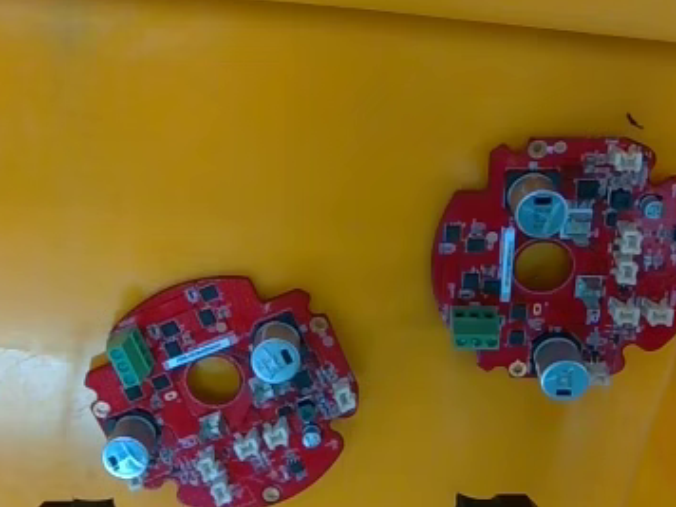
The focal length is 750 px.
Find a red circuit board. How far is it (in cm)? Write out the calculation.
Pixel: (194, 443)
Endpoints: (157, 429), (335, 340)
Size in pixels = sqrt((335 - 157)^2 + (429 - 340)^2) = 199 px
Actual size ≈ 7.2 cm
Depth = focal length * actual size / size in pixels = 750 * 7.2 / 199 = 27.1 cm
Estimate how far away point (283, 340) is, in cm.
24.0
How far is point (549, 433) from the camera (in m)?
0.29
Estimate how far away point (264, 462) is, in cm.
26.5
